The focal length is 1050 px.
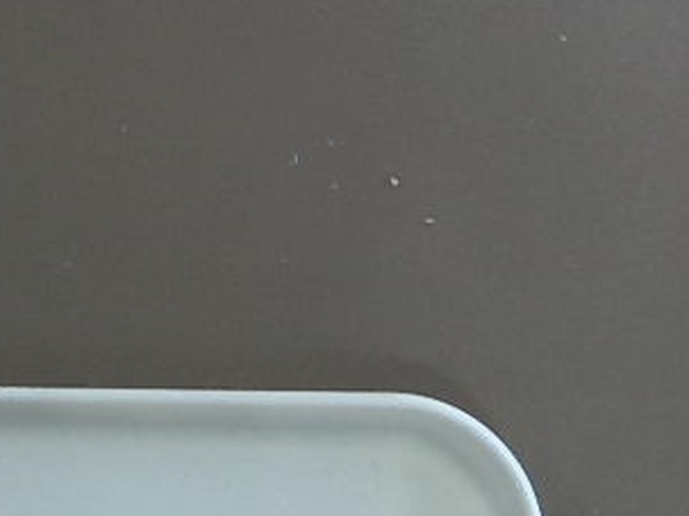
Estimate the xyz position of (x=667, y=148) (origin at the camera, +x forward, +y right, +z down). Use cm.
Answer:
(26.0, 7.9, -2.7)

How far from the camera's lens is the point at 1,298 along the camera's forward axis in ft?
0.862

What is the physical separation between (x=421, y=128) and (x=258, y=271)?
5.4 centimetres

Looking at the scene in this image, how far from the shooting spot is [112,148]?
26.3 centimetres

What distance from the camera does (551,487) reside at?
0.259 metres

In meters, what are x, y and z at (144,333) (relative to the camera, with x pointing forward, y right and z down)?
(0.262, -0.050, 0.019)

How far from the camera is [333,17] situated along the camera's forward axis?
263 mm

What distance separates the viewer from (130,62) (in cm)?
26.4

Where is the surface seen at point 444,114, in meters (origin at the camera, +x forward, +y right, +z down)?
(0.262, 0.025, -0.036)

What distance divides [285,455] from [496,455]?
0.168ft

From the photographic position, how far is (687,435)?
258mm

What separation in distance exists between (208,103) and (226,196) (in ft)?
0.079

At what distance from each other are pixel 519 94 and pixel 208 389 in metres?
0.106

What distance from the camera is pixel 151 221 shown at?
0.861 ft

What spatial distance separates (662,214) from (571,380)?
0.151 feet

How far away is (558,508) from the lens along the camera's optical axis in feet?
0.848

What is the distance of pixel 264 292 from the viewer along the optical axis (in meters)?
0.261

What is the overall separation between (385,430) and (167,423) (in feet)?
0.176
